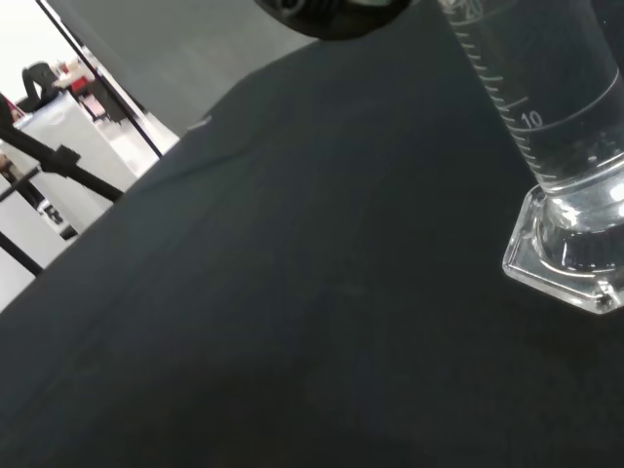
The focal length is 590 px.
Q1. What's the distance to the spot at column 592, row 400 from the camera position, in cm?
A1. That's 19.7 cm.

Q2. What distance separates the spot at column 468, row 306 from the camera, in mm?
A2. 262 mm.

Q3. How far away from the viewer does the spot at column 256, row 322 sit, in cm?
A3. Depth: 34.7 cm.

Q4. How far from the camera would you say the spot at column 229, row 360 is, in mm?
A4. Its depth is about 331 mm.

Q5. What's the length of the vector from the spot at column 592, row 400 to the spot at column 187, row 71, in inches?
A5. Somewhere around 83.3 in.

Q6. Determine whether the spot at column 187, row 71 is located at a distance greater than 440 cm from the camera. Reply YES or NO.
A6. NO

